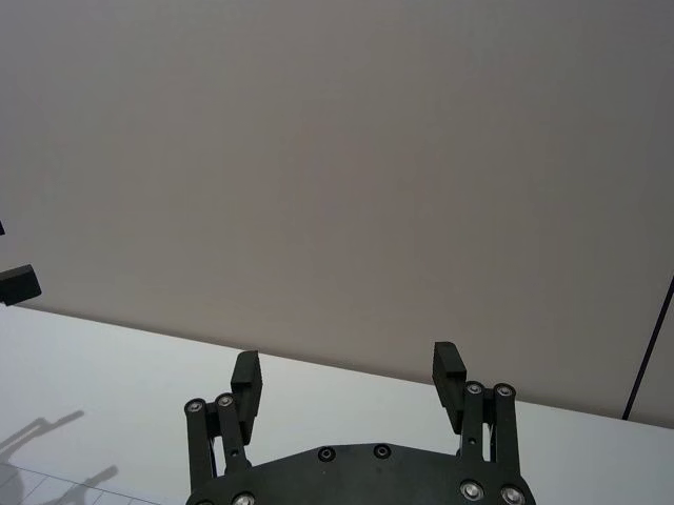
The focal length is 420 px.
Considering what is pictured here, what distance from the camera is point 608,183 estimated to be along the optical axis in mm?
339

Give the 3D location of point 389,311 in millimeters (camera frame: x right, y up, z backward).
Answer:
(52, -61, -427)

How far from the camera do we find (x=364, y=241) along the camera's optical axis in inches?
15.98

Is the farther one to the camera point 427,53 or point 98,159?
point 98,159

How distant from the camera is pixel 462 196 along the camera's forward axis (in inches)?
14.55

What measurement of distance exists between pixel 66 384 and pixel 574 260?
1.635 ft

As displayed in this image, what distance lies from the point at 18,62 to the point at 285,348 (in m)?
0.409

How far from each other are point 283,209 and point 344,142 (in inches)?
3.61

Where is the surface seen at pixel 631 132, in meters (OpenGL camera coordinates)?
(0.230, 0.095, -0.322)

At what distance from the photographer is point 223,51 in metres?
0.373

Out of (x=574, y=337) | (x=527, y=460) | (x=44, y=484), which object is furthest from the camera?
(x=574, y=337)

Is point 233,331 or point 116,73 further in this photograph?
point 233,331

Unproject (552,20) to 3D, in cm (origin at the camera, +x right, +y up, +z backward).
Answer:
(15.9, 17.4, -30.5)

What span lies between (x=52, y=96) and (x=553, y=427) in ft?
1.970

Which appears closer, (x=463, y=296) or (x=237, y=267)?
(x=463, y=296)

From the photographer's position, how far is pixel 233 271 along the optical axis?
1.489ft

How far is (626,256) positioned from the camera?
0.355 m

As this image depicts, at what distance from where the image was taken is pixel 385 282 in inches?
16.40

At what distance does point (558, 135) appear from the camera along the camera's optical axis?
1.099 ft

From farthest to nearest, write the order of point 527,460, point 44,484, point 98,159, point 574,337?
point 98,159 → point 574,337 → point 527,460 → point 44,484

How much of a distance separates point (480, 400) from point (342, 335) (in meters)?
0.318

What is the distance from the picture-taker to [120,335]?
1.590 ft

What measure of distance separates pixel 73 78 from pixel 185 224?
183 mm
